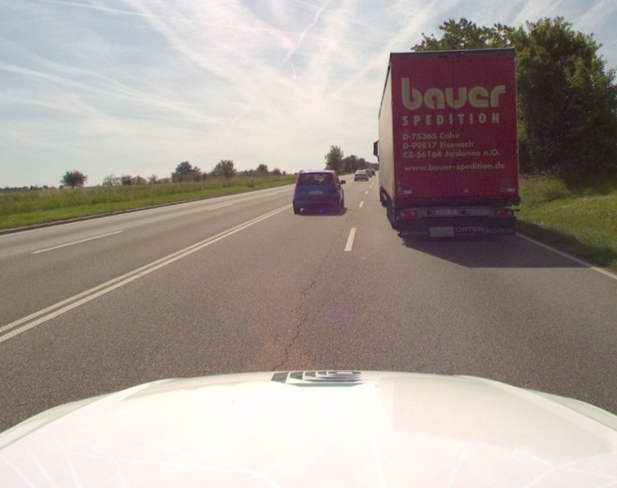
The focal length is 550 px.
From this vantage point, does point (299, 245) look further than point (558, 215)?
No

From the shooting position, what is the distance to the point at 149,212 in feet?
75.8

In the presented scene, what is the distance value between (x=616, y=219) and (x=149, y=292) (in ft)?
36.3

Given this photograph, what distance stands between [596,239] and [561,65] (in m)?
14.9

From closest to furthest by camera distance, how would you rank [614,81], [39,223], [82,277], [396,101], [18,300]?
1. [18,300]
2. [82,277]
3. [396,101]
4. [39,223]
5. [614,81]

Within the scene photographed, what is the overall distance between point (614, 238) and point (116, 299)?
8944 mm

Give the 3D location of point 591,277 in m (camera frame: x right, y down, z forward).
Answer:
(3.78, 0.42, 7.45)

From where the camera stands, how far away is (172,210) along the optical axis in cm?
2325

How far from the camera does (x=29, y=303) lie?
6.92 metres

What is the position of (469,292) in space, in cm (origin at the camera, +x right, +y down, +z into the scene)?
(197, 56, 684)

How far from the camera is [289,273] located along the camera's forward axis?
27.6ft

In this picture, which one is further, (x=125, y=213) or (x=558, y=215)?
(x=125, y=213)

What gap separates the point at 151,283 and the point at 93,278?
1230mm

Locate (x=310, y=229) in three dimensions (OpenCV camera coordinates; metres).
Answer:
(0.05, -0.43, 14.57)

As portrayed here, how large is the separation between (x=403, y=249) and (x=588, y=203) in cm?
856

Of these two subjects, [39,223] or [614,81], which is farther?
[614,81]

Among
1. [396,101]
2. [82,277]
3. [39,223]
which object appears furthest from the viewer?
[39,223]

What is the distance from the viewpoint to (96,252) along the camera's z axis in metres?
11.2

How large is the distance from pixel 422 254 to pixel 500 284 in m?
2.74

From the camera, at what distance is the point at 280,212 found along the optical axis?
66.7ft

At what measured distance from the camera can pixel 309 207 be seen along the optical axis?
723 inches

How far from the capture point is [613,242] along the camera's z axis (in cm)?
986

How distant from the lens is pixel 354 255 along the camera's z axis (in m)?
9.83
